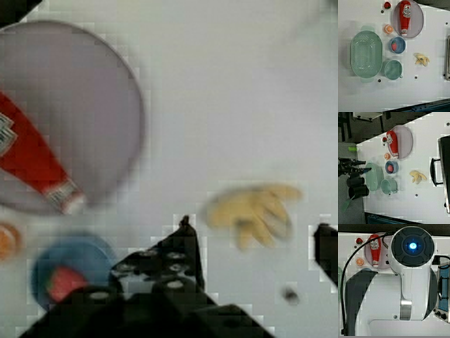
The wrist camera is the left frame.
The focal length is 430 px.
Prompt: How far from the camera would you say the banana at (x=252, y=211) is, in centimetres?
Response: 58.9

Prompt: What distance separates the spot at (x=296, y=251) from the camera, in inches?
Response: 23.1

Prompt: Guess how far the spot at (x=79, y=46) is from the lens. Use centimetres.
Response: 58.3

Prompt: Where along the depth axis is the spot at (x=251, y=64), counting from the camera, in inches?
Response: 23.3

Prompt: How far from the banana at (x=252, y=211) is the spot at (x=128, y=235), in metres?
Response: 0.172

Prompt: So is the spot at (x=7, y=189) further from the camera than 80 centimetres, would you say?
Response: No

